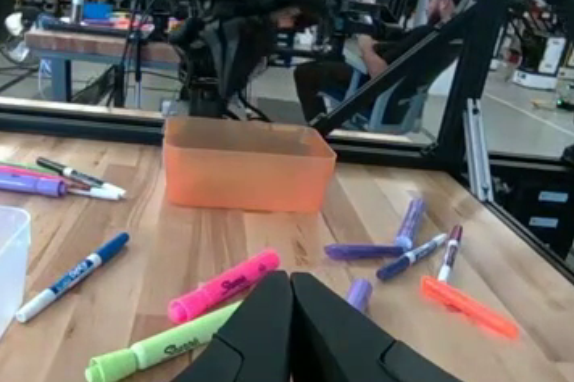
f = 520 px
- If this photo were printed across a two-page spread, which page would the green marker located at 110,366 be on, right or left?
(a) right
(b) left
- (b) left
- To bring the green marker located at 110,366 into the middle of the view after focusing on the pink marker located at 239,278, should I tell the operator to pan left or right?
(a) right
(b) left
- (b) left
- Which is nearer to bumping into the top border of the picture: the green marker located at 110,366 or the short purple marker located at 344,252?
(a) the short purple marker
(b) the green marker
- (a) the short purple marker
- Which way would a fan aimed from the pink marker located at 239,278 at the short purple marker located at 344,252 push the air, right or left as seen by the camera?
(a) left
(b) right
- (b) right
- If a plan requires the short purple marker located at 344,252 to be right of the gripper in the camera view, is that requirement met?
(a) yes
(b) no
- (a) yes
